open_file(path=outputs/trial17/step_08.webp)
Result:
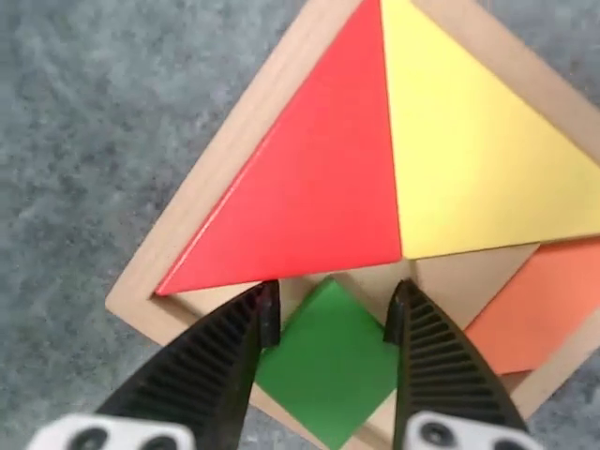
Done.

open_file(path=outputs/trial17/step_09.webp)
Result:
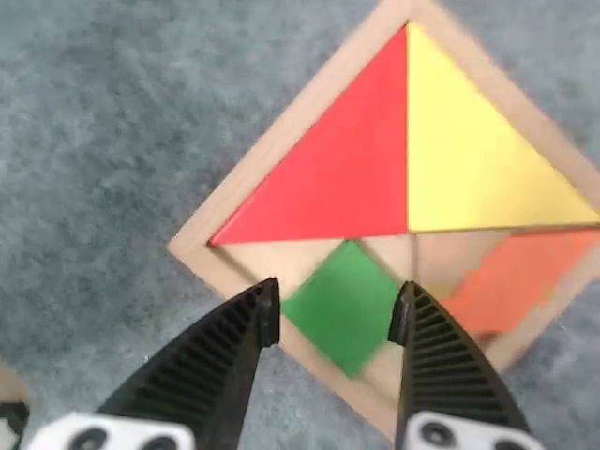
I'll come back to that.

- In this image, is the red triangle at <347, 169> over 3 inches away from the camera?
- Yes.
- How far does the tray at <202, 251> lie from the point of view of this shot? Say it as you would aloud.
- Six inches.
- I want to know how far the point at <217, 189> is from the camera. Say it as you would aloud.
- Six inches.
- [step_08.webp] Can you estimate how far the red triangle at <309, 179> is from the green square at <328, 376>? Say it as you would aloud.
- Two inches.
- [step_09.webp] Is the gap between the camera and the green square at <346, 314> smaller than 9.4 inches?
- Yes.
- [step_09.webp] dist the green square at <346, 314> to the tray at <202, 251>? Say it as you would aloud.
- Two inches.
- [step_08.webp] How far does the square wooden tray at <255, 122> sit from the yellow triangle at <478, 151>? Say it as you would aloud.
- Two inches.
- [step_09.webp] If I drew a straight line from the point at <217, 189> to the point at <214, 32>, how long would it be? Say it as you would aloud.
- Two inches.
